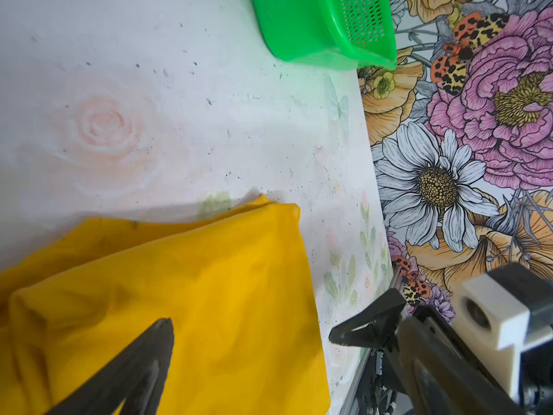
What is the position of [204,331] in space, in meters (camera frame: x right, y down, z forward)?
(-0.049, 0.078, 0.163)

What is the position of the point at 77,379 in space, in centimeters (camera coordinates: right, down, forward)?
(-8.4, 6.9, 10.6)

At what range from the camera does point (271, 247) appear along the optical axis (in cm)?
21.7

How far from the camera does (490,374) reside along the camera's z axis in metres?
0.170

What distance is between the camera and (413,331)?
8.6cm

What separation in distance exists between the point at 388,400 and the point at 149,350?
569 millimetres

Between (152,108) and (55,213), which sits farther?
(152,108)

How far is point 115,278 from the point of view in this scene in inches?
4.55

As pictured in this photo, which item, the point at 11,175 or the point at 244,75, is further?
the point at 244,75

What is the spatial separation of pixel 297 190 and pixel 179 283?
0.199 m

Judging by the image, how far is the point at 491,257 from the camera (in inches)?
21.90

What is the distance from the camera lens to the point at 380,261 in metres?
0.551

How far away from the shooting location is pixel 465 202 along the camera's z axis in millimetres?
560

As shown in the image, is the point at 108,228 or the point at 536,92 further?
the point at 536,92

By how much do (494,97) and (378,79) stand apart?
0.843 feet

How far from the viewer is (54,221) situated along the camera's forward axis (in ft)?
0.420

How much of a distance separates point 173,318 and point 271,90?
0.816 feet

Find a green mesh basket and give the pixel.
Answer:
(305, 39)
